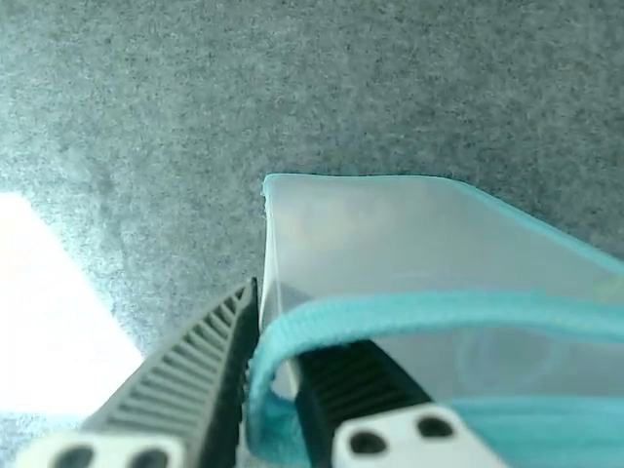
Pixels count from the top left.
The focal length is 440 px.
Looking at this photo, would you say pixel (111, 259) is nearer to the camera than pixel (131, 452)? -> No.
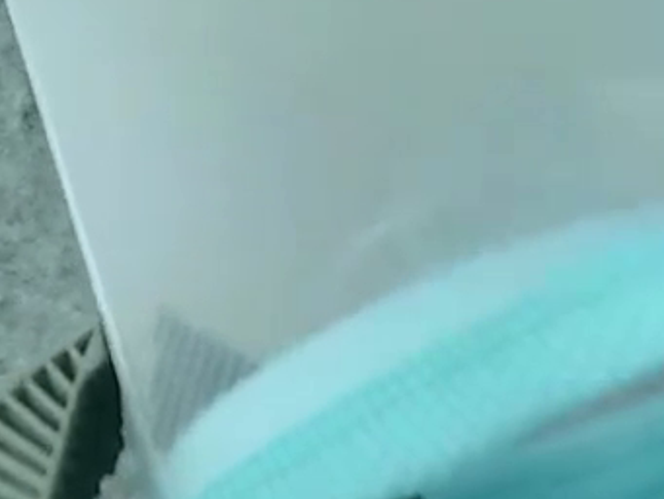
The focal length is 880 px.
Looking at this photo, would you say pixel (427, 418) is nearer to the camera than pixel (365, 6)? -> Yes.
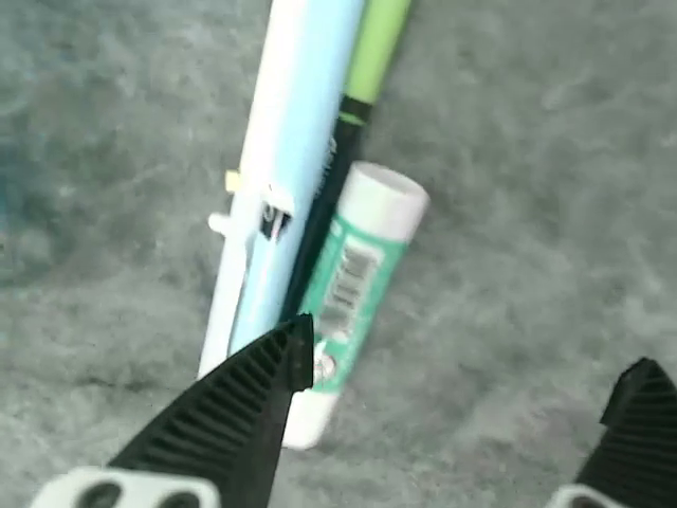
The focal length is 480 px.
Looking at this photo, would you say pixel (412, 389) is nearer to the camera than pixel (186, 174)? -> No.
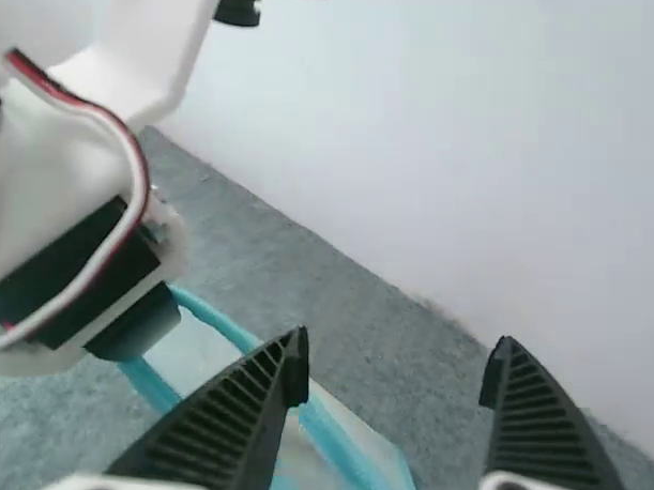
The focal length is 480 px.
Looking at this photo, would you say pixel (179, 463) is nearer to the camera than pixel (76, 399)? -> Yes.
